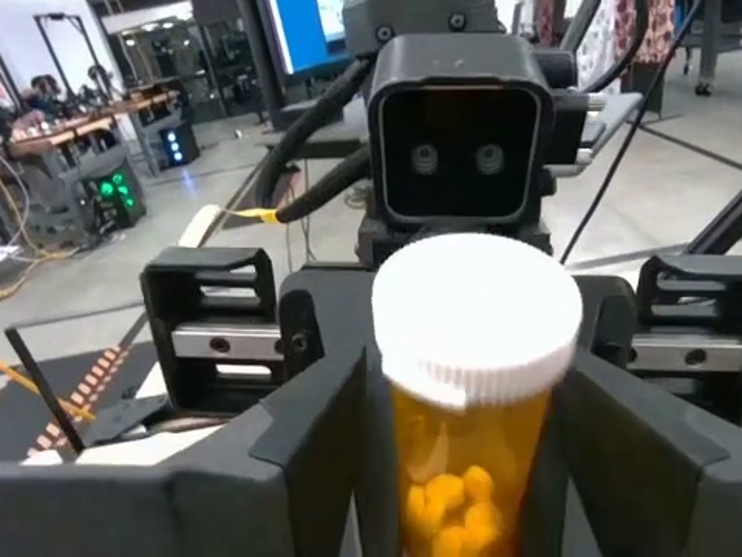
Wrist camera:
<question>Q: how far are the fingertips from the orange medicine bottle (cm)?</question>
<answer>4.9 centimetres</answer>
